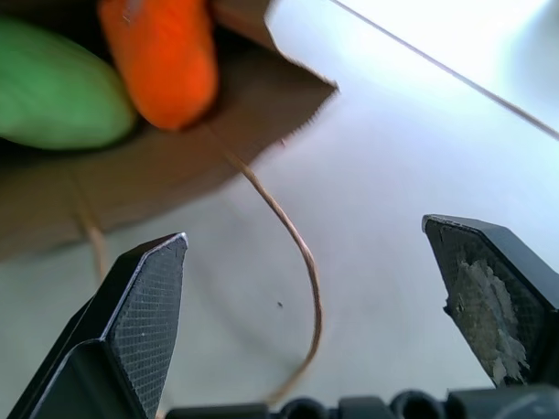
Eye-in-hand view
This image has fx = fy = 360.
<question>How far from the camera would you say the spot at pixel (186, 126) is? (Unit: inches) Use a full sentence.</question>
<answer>The spot at pixel (186, 126) has a depth from the camera of 7.2 in.</answer>
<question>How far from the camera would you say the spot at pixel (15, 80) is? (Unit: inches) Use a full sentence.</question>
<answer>The spot at pixel (15, 80) has a depth from the camera of 5.5 in.</answer>
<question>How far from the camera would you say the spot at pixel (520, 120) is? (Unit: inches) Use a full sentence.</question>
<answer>The spot at pixel (520, 120) has a depth from the camera of 9.0 in.</answer>
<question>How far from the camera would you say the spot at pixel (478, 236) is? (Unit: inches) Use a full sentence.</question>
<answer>The spot at pixel (478, 236) has a depth from the camera of 3.0 in.</answer>
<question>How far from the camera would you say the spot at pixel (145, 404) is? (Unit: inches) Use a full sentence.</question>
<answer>The spot at pixel (145, 404) has a depth from the camera of 2.7 in.</answer>
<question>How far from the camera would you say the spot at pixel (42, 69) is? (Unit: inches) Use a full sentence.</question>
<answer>The spot at pixel (42, 69) has a depth from the camera of 5.7 in.</answer>
